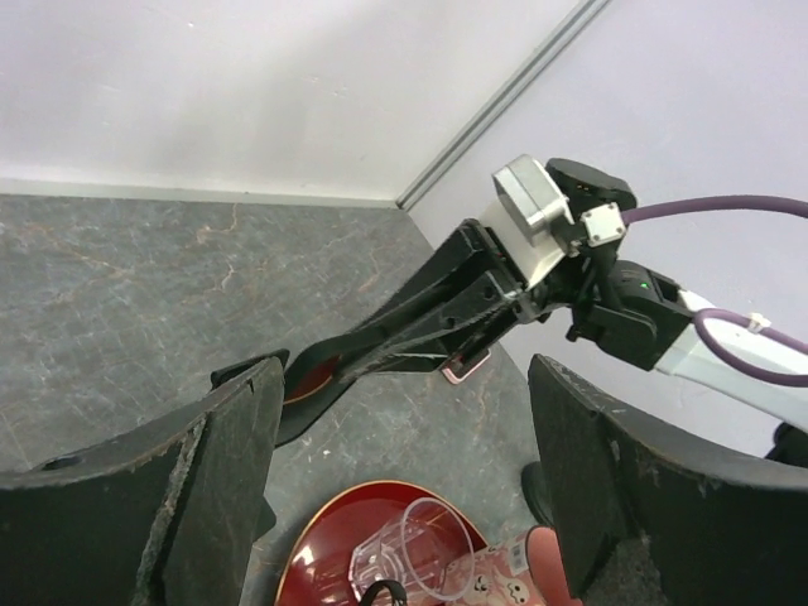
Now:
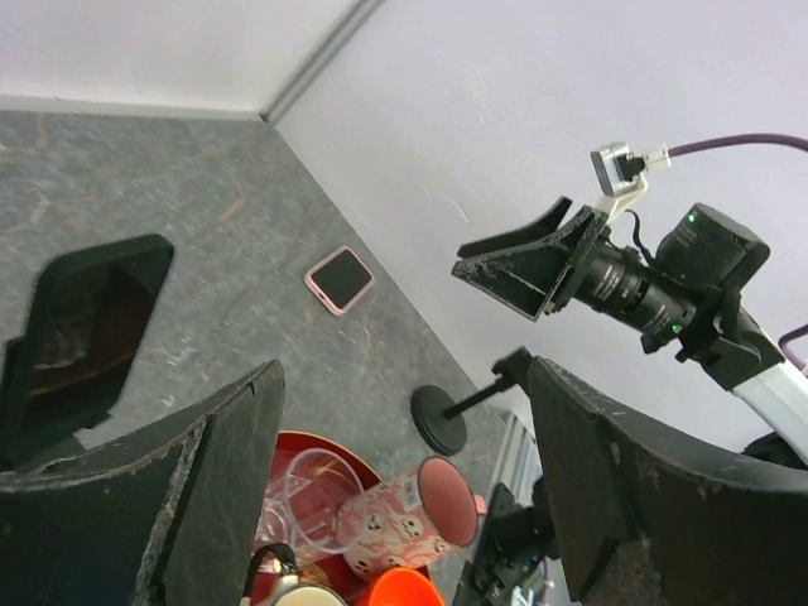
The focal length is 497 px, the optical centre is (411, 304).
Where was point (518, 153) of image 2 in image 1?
[638, 237]
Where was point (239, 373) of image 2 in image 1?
[365, 425]
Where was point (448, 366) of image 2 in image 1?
hidden
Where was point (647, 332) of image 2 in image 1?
moved
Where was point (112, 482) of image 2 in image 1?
on the gripper
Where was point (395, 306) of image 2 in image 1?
[510, 380]
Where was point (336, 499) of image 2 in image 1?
[445, 554]
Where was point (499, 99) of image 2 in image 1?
hidden
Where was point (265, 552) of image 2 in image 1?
[380, 587]
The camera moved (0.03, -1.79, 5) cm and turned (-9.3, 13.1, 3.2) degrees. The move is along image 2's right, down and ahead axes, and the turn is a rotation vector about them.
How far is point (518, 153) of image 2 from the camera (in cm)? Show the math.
Same point in image 1: (638, 237)
Lens distortion: small
With the camera's turn undone = (638, 237) rotated by (9.3, -13.1, -3.2) degrees = (511, 151)
Shift in x = 511 − 518 = -7 px, too small to triangulate
Depth ≈ 81.2 cm
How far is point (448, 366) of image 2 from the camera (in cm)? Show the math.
Same point in image 1: hidden, so can't triangulate
Depth ≈ 88.3 cm
